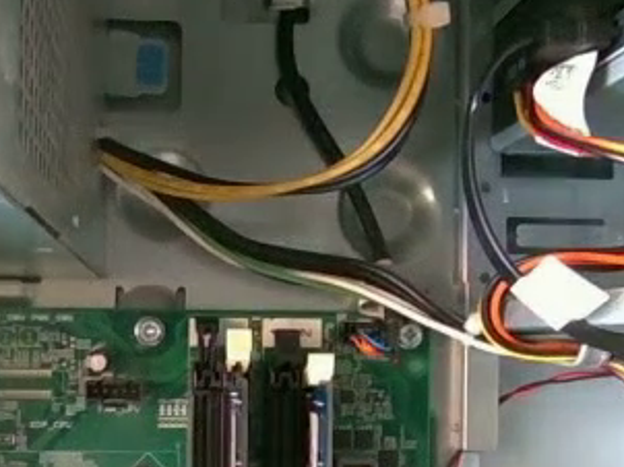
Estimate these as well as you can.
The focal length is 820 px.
The estimated depth of the point at (x=261, y=122) from the camera is 24.7 centimetres.
The point at (x=79, y=94) has a depth from the camera of 17.2 centimetres.
Between the point at (x=261, y=122) and the point at (x=583, y=253), the distance is 10.0 centimetres.
Judging by eye, the point at (x=583, y=253) is 19.3 centimetres from the camera.
A straight line from the point at (x=348, y=114) to the point at (x=251, y=370) would be 8.2 centimetres long.
The estimated depth of the point at (x=251, y=370) from the camera is 22.4 centimetres.
